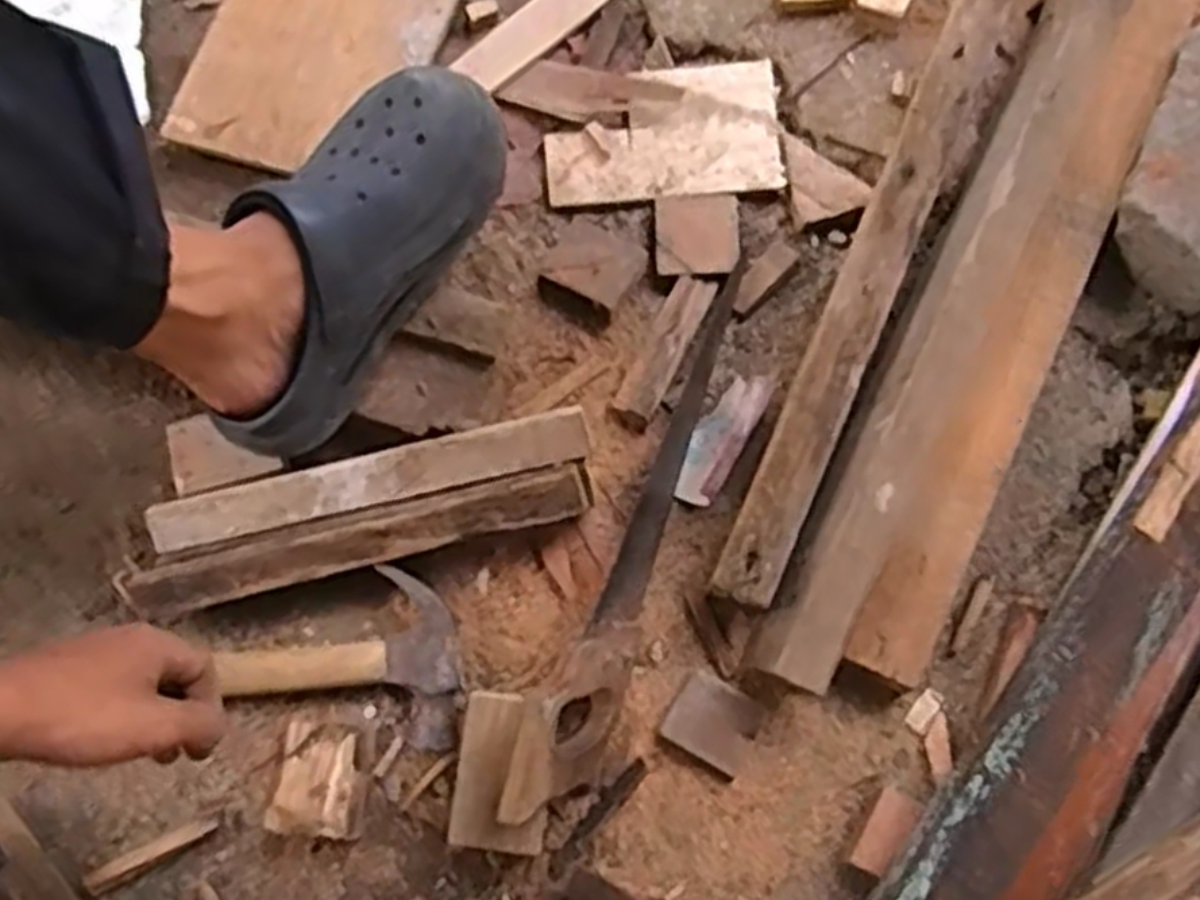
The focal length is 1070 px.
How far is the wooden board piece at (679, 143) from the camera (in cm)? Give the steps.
Opposite edges: (543, 149), (781, 128)
Physical size ≈ 18.1 cm
Size in the image = sqrt((781 - 543)^2 + (149 - 128)^2) = 239 px
Distance = focal length * physical size / size in the image = 1070 * 18.1 / 239 = 81.0 cm
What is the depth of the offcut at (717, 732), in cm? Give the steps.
Opposite edges: (671, 701), (751, 746)
Physical size ≈ 6.1 cm
Size in the image = sqrt((751 - 671)^2 + (746 - 701)^2) = 92 px
Distance = focal length * physical size / size in the image = 1070 * 6.1 / 92 = 70.9 cm
